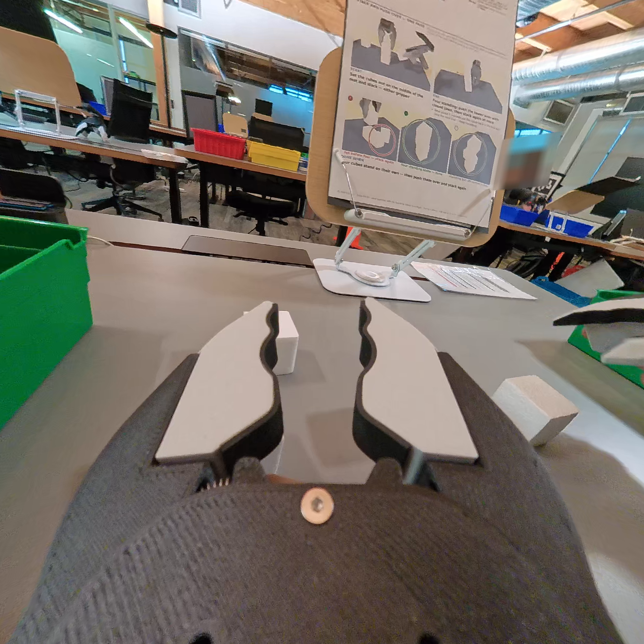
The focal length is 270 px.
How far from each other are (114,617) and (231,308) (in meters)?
0.357

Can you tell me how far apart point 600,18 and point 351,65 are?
6.699m

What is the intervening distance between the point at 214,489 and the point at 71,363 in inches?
11.10

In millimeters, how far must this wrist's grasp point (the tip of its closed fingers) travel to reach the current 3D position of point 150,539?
112

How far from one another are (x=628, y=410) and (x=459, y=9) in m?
0.625

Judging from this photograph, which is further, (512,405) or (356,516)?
(512,405)

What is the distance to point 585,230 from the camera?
2.374 meters

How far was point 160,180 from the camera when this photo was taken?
427.0 cm

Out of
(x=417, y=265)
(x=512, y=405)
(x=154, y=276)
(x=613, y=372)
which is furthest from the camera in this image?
(x=417, y=265)

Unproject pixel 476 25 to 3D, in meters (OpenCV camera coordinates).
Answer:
(0.239, -0.460, 0.419)

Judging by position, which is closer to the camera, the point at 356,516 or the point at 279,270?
the point at 356,516

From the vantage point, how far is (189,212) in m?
3.188

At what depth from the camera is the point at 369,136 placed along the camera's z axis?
39.2cm

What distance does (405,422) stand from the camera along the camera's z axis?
0.226 feet

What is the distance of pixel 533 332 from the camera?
0.508 m

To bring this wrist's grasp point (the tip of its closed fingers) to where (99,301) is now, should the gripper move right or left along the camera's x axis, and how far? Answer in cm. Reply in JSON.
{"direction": "left", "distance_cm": 27.1}

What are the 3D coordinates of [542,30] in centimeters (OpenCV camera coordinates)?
(326.9, -432.8, 400.5)

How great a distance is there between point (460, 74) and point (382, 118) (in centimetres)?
15.3

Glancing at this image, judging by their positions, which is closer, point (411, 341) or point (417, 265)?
point (411, 341)

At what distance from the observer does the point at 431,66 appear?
0.404m

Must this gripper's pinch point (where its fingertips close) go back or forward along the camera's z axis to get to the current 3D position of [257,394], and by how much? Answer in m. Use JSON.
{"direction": "back", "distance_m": 0.067}

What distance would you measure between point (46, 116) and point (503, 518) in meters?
2.481

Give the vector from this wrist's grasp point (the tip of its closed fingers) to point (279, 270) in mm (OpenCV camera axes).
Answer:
(-80, -88, 374)

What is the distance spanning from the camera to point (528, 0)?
283.0 centimetres

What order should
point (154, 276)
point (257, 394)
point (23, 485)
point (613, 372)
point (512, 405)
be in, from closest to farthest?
point (257, 394) → point (23, 485) → point (512, 405) → point (154, 276) → point (613, 372)

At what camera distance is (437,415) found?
0.231ft

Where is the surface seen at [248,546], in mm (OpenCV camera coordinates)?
(-12, 37, 45)
